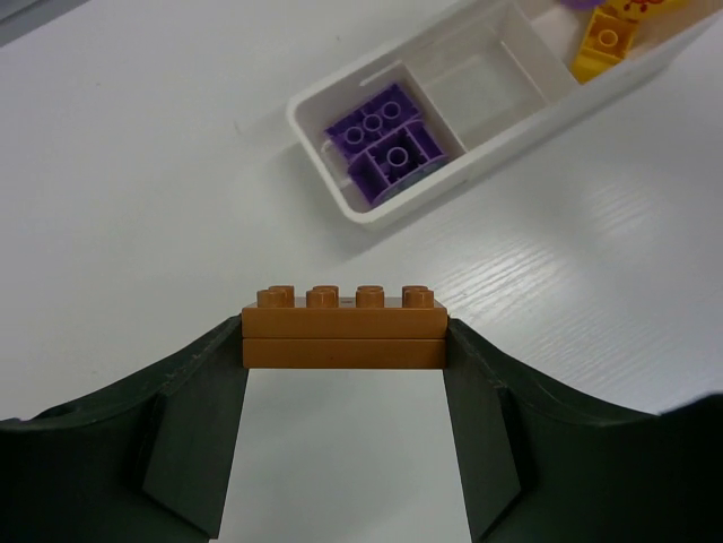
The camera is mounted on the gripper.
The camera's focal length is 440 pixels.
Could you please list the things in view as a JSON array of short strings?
["brown-orange studded brick", "purple toy bricks", "yellow-orange toy bricks", "white divided tray", "dark gripper fingers"]
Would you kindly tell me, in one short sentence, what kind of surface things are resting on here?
They are resting on a smooth, white, tabletop-like surface.
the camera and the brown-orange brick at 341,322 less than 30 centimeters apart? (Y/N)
Y.
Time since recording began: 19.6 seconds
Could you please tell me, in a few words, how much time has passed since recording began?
19.6 seconds
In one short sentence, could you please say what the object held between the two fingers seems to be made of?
It seems to be made of plastic.
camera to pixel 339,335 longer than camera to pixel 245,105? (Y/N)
N.
